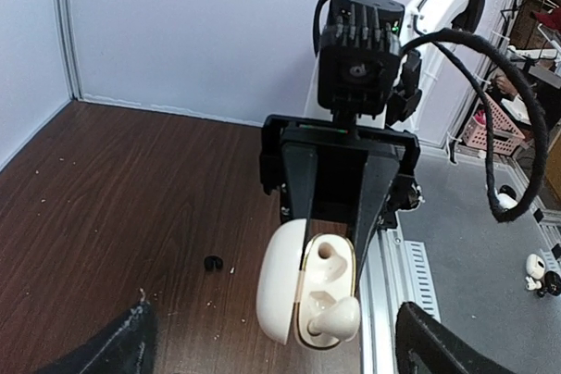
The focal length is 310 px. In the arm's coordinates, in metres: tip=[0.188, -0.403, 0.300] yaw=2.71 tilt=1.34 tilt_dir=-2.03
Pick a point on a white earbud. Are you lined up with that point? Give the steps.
White earbud: pixel (337, 322)
Spot straight below the gripper: (271, 336)
Gap right in the picture ≈ 0.023 m
Gap up in the picture ≈ 0.003 m
Picture right, in the arm's axes = (cos(yaw), sin(yaw)) = (cos(2.71), sin(2.71)) = (-0.908, 0.418)
Picture up, in the arm's axes = (-sin(yaw), cos(yaw)) = (-0.418, -0.908)
Move = gap right * picture right + gap up * picture up = 0.023 * (-0.908, 0.418) + 0.003 * (-0.418, -0.908) = (-0.022, 0.007) m
New position = tip + move = (0.188, -0.403) + (-0.022, 0.007) = (0.166, -0.396) m
Length of the move = sqrt((-0.022)^2 + 0.007^2) = 0.023 m
Lined up (within 0.02 m)? 0.023 >= 0.02, so no
